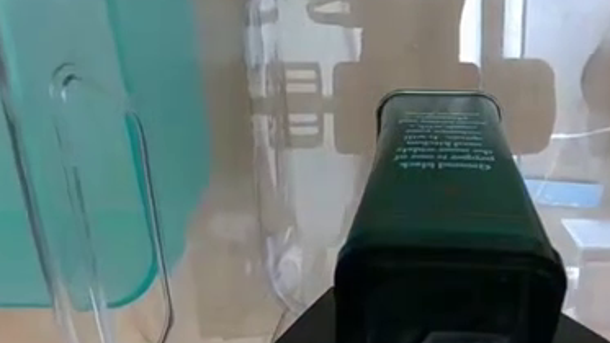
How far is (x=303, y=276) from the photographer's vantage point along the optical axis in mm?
215

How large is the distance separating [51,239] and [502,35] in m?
0.191

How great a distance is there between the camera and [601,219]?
0.190m

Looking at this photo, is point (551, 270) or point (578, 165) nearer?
point (551, 270)

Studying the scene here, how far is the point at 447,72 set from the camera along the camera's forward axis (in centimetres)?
18.5

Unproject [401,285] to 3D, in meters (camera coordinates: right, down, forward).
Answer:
(0.013, 0.016, 0.070)

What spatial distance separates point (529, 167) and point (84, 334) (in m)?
0.200

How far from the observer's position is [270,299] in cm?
22.0

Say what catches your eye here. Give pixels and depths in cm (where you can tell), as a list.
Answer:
- clear tray [318,276]
- dark grey tin [440,169]: 9.3 cm

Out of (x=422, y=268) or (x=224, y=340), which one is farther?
(x=224, y=340)

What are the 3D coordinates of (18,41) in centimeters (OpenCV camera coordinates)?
(-10.0, -4.5, 20.5)

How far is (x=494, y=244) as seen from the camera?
69 mm

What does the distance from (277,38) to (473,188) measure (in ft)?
0.401

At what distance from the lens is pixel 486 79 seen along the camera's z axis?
18.4cm

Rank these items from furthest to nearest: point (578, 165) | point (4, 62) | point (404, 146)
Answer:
point (4, 62) → point (578, 165) → point (404, 146)

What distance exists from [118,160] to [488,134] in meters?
0.150

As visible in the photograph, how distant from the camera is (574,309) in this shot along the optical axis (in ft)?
0.661

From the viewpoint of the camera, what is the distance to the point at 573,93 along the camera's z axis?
7.08 inches
